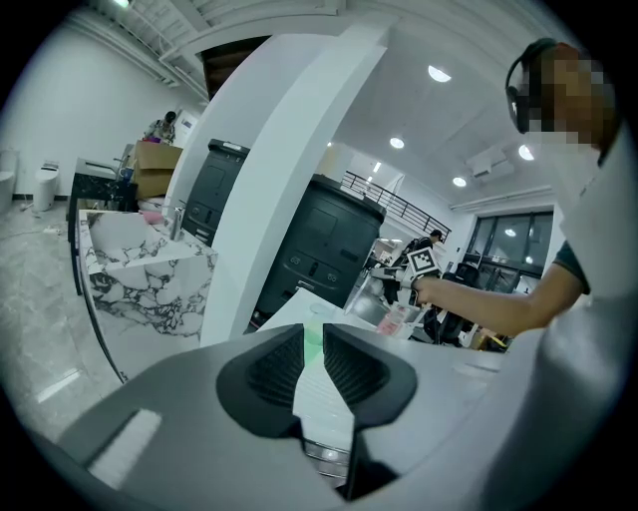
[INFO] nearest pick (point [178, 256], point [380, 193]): point [178, 256]
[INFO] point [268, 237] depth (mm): 585
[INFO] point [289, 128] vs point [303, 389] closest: point [303, 389]
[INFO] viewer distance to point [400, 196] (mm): 5555
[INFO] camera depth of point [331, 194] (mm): 786
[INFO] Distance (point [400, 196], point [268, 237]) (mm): 6627
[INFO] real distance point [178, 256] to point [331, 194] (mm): 741
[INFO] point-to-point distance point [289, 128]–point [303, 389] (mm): 799
